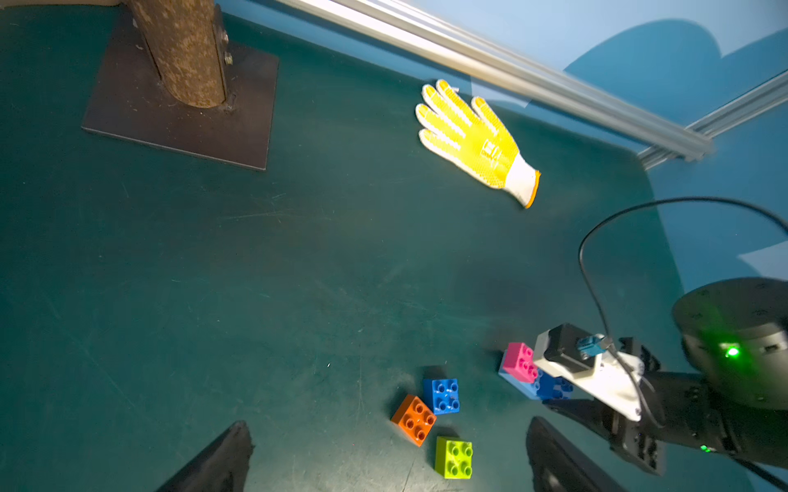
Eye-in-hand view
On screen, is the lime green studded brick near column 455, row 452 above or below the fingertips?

below

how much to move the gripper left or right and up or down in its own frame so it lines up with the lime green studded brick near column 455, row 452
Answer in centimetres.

right: 6.6, down: 19.6

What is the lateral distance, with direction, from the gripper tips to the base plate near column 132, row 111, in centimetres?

left: 23.5

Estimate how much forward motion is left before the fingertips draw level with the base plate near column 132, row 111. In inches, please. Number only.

8.7

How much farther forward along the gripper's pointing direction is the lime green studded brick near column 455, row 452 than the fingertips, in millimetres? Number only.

102

